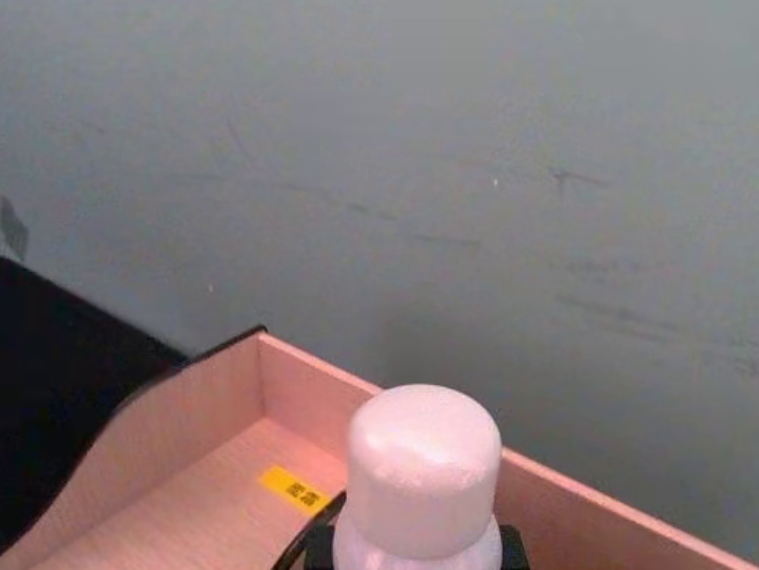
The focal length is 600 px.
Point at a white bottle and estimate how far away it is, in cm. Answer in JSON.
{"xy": [417, 541], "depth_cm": 12.7}
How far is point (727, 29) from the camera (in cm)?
21.3
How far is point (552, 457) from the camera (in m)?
0.35
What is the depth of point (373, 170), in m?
0.34
